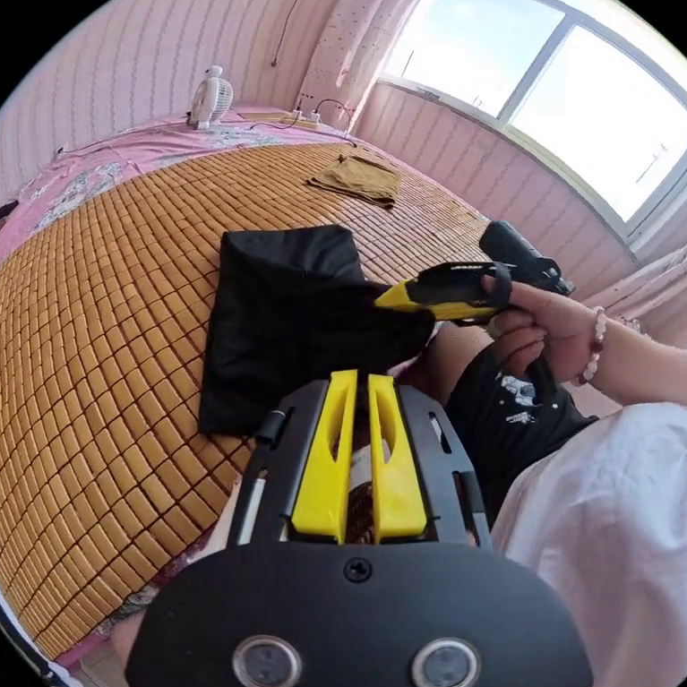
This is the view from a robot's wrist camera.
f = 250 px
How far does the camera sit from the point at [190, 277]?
About 32.4 cm.
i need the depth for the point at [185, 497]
About 18.4 cm.
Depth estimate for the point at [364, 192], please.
About 59.3 cm.
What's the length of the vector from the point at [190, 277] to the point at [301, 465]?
About 35.2 cm.
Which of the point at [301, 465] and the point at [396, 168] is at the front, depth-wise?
The point at [301, 465].
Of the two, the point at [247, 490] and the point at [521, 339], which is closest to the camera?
The point at [247, 490].
